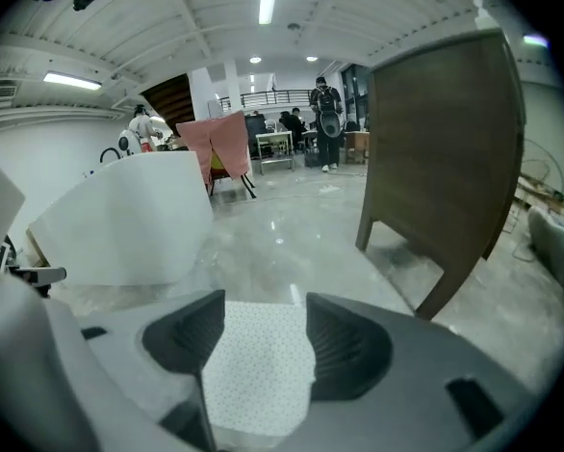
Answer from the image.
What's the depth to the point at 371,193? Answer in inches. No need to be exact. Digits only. 20
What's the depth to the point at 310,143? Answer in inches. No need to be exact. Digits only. 120
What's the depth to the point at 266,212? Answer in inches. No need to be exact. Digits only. 45
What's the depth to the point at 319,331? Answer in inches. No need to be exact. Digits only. 3
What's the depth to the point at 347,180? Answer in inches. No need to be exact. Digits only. 71
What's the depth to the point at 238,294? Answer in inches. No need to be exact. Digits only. 20
